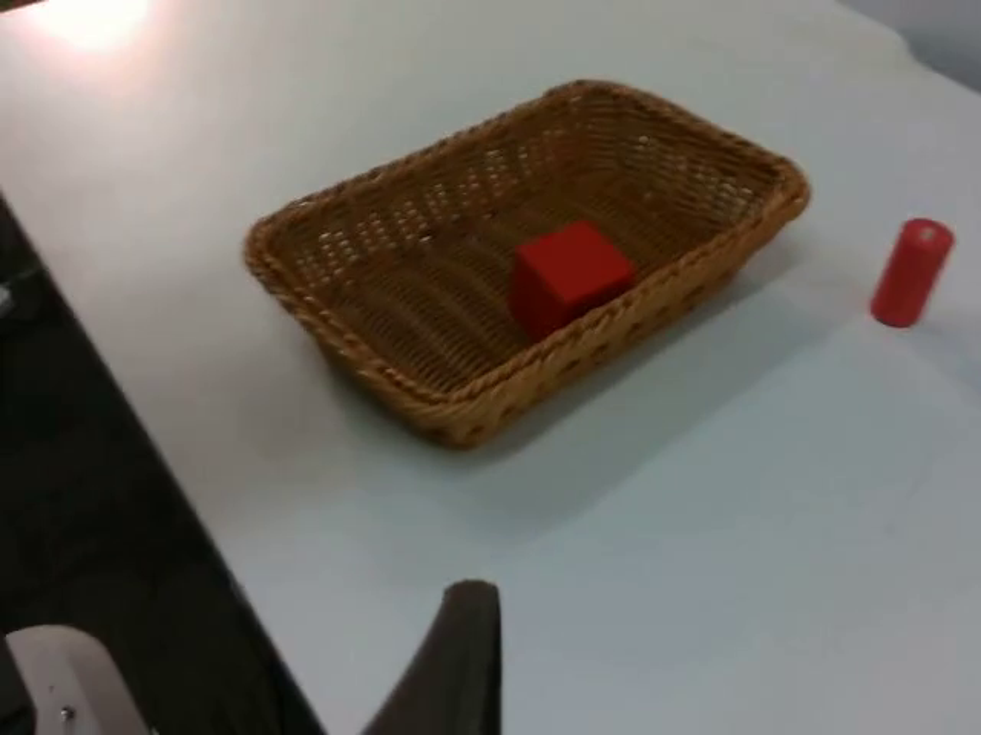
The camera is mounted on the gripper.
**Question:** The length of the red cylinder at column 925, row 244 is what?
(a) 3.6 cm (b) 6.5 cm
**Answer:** b

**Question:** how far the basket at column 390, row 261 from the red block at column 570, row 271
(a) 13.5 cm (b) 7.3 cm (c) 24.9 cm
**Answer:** a

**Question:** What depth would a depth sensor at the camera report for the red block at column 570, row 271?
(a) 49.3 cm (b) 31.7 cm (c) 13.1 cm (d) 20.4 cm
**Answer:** a

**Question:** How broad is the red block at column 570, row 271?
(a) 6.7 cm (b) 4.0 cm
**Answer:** a

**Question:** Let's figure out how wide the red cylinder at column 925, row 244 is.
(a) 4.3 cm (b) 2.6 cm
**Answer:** b

